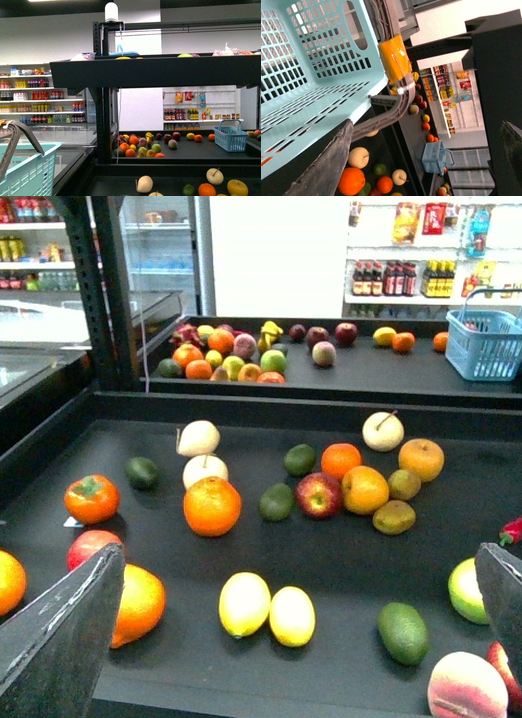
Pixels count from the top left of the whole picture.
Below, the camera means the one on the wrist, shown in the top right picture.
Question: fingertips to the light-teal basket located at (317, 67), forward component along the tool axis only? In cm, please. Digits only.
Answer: 33.3

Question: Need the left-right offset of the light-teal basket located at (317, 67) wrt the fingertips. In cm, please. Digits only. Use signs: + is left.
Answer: +23.0

